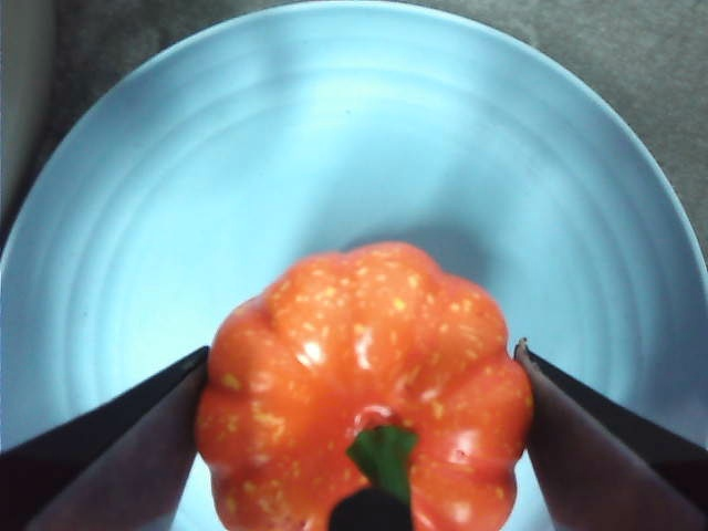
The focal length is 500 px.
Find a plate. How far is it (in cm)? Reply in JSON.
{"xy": [301, 129], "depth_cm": 16.3}
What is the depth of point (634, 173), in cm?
14.0
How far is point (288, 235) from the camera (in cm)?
16.6
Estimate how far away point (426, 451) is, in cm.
9.9
